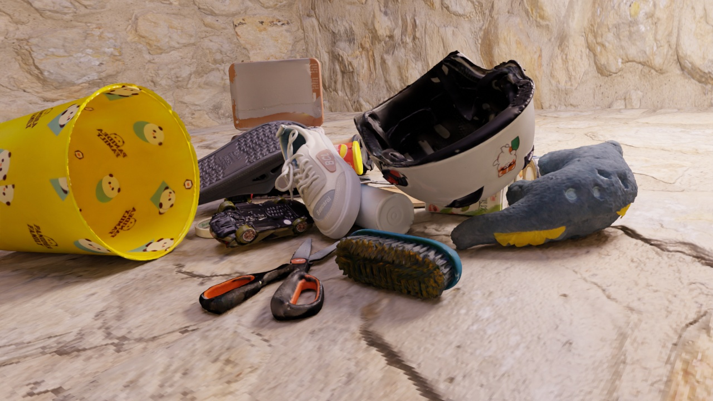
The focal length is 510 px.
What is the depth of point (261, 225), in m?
0.700
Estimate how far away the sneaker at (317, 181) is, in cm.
75.2
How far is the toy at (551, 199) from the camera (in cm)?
67.3
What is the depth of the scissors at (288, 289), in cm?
57.6
